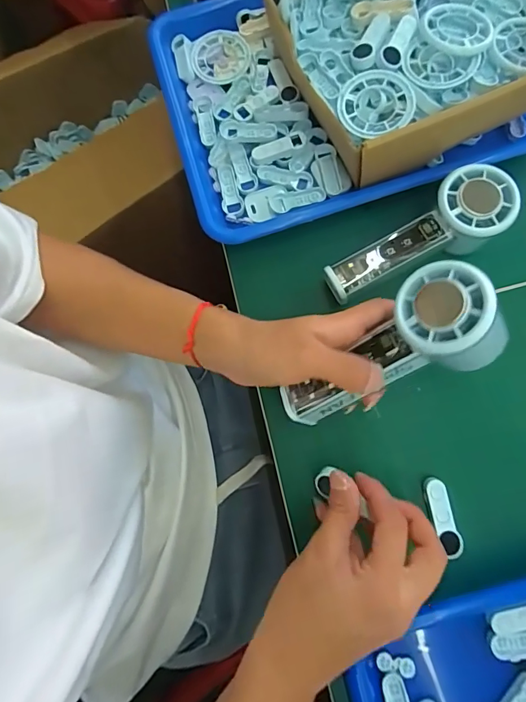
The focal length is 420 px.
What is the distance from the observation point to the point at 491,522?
343mm

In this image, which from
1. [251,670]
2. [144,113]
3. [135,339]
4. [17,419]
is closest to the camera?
[17,419]

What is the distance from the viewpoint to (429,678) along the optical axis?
31.5 cm

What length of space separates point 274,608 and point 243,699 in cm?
4.4

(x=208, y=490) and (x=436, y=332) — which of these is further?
(x=208, y=490)

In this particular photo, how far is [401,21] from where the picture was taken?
0.283 m

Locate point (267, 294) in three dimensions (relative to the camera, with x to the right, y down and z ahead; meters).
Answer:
(0.006, -0.054, 0.365)

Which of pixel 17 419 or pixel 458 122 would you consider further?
pixel 458 122

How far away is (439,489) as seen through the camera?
12.51 inches

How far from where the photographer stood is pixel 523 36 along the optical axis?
284 mm

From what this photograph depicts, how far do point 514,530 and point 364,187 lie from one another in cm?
29.2

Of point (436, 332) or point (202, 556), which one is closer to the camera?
point (436, 332)

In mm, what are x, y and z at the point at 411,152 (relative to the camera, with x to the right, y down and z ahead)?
(119, -159, 303)

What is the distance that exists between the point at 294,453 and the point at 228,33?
0.393 metres

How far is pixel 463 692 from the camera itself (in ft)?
1.044

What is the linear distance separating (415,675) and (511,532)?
4.64 inches

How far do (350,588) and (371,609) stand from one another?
14 mm

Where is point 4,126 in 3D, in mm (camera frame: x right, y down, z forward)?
(-460, -408, 723)

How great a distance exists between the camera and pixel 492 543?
0.335 meters

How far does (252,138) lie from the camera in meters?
0.356

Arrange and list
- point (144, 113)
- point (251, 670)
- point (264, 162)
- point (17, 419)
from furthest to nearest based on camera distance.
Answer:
point (144, 113)
point (264, 162)
point (251, 670)
point (17, 419)

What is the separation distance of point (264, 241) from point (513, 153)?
0.224 meters

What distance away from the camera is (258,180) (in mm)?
358
